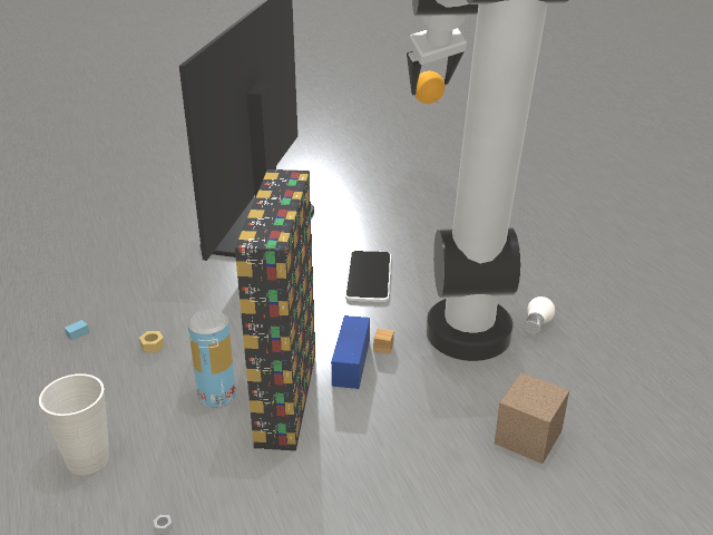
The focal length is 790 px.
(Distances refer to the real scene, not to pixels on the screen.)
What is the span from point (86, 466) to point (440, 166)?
1042mm

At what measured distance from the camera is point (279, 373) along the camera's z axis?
0.960 meters

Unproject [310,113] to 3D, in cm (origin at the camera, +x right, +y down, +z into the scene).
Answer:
(-11.8, -39.3, 202.3)

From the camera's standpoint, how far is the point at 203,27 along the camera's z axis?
268.2 cm

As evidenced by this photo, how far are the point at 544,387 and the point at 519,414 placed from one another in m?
0.058

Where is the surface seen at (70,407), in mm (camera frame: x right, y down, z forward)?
(-360, 176, 1000)

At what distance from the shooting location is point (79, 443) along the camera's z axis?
0.957m

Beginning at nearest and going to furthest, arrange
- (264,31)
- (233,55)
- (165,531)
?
1. (165,531)
2. (233,55)
3. (264,31)

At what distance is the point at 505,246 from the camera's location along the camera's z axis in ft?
3.674

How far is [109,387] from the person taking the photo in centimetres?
113.3

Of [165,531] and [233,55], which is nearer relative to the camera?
[165,531]

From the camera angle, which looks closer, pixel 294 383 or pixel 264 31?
pixel 294 383

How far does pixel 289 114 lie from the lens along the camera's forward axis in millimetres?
1601

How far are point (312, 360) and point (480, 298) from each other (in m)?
0.261

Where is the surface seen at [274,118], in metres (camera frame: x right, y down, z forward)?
(-0.156, -0.283, 1.512)

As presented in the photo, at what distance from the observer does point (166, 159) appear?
178.4 cm

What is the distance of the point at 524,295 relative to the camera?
4.359 ft

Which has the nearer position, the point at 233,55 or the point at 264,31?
the point at 233,55

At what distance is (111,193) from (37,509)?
83.6cm

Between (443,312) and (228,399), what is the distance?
356 millimetres

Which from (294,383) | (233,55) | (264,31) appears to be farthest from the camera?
(264,31)

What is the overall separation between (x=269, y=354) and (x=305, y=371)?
152 mm

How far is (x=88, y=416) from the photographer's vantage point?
94.0cm
